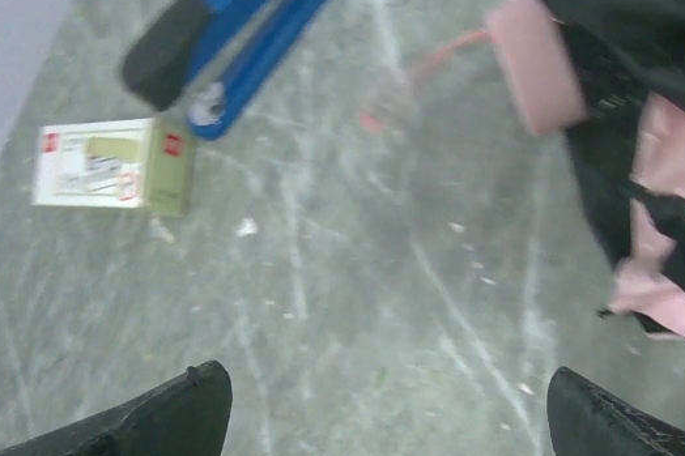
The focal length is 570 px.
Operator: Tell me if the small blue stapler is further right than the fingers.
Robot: No
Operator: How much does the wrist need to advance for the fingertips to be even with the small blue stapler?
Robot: About 21.0 centimeters
